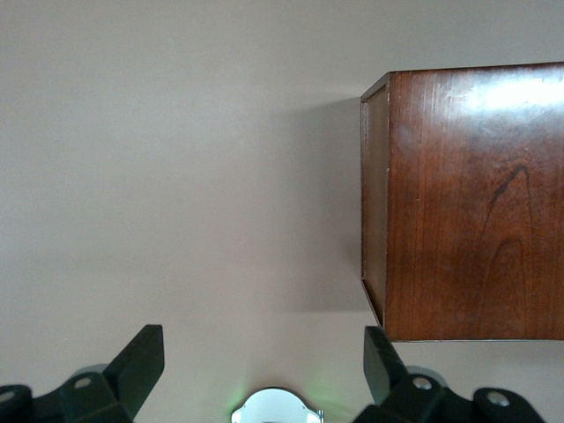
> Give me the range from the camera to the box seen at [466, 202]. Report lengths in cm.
41.6 cm
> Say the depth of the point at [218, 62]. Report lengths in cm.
60.3 cm
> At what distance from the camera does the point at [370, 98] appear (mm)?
532 mm
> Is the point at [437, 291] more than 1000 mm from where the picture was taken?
No
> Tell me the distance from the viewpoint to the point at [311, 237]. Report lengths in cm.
65.6 cm
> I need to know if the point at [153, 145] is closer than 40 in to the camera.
Yes
